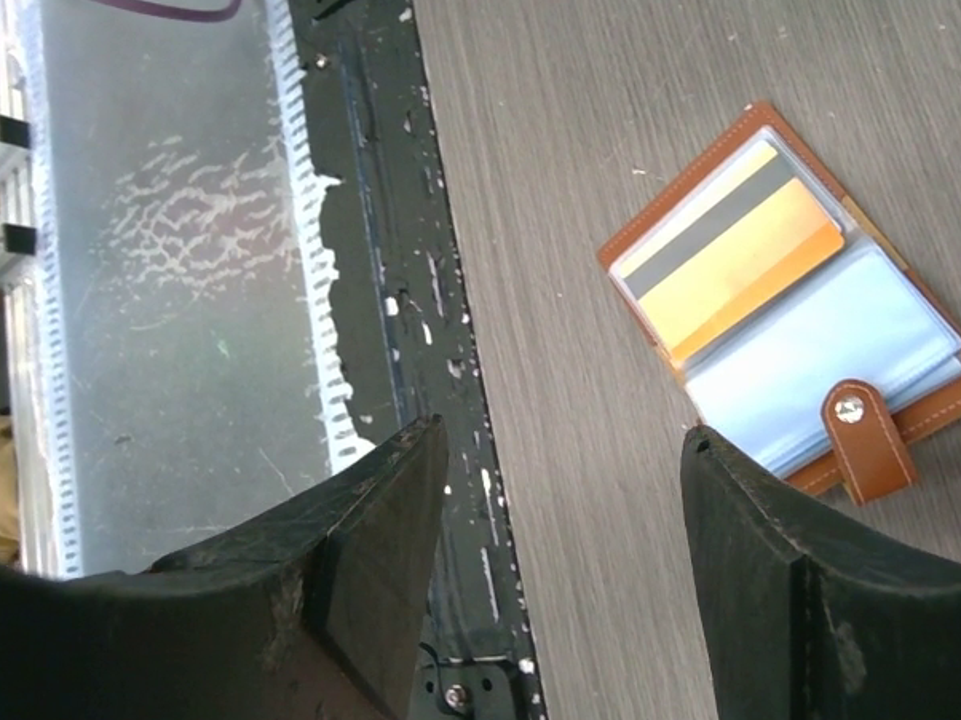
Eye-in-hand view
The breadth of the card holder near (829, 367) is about 0.098 m.
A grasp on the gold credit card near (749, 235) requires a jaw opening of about 0.058 m.
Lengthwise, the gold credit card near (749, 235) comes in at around 0.086 m.
